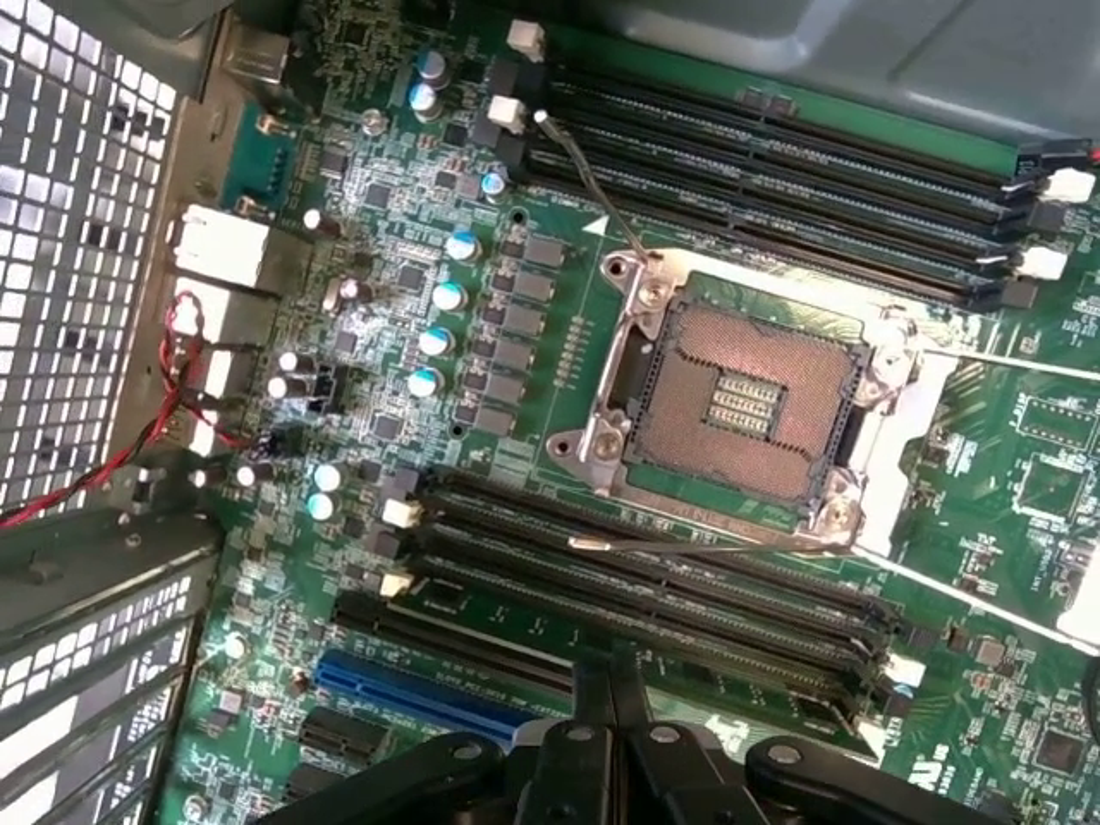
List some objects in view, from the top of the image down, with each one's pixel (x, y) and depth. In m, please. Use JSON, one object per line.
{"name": "silver cylindrical capacitor", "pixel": [433, 69], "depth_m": 0.193}
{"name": "silver cylindrical capacitor", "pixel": [425, 103], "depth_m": 0.194}
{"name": "black RAM slot", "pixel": [578, 114], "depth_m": 0.195}
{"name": "black RAM slot", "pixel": [934, 171], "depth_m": 0.189}
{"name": "black RAM slot", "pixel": [679, 213], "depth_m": 0.195}
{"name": "silver cylindrical capacitor", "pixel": [317, 220], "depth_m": 0.195}
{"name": "black RAM slot", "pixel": [944, 251], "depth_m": 0.191}
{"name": "red and black wire", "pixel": [177, 356], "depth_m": 0.195}
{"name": "silver cylindrical capacitor", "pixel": [289, 361], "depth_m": 0.199}
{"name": "silver cylindrical capacitor", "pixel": [279, 387], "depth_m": 0.200}
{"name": "silver cylindrical capacitor", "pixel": [248, 475], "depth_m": 0.203}
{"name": "green computer motherboard", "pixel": [1002, 497], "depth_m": 0.197}
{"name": "black RAM slot", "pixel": [569, 519], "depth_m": 0.203}
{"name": "black RAM slot", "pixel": [366, 614], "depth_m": 0.205}
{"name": "black RAM slot", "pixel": [714, 623], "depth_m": 0.204}
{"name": "black RAM slot", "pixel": [832, 626], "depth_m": 0.200}
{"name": "black RAM slot", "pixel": [733, 660], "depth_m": 0.206}
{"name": "blue PCIe slot", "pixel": [341, 672], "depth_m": 0.207}
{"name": "black RAM slot", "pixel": [325, 729], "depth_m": 0.211}
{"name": "black RAM slot", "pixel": [306, 779], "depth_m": 0.214}

